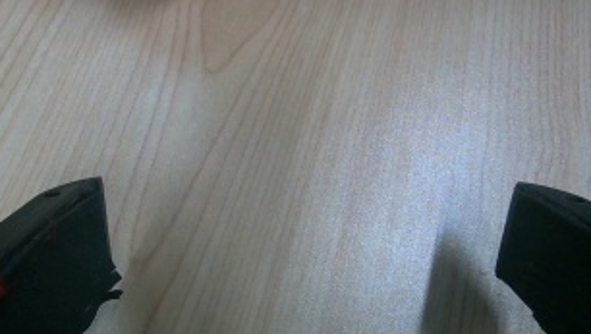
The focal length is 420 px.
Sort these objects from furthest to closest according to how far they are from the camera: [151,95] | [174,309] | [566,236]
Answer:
[151,95] → [174,309] → [566,236]

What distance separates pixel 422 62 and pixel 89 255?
106 millimetres

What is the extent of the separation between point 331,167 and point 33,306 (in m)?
0.077

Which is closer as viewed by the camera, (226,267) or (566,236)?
(566,236)

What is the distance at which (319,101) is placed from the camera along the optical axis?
4.85 inches

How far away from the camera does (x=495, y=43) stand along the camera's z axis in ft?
0.444

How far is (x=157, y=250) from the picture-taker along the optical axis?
10.3 centimetres

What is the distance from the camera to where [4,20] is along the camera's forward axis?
5.05 inches

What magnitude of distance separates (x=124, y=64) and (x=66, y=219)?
68 mm

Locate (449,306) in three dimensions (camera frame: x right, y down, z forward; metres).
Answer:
(0.037, 0.034, 0.103)

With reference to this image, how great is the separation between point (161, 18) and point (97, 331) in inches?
3.70

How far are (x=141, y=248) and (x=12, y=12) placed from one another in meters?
0.092

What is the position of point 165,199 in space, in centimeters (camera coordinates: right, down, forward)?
(-3.4, 0.9, 10.8)

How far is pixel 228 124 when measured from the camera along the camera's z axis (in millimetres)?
118

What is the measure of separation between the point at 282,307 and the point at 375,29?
0.089 metres

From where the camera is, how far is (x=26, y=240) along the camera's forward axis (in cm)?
6.1

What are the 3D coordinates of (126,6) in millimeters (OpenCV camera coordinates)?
(-55, -52, 133)

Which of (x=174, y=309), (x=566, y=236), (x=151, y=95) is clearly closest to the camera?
(x=566, y=236)

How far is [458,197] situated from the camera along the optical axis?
114mm

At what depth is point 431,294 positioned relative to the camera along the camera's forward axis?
103 mm

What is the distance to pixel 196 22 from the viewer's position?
132 millimetres

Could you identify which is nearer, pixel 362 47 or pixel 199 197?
pixel 199 197

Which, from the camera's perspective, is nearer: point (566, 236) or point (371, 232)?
point (566, 236)
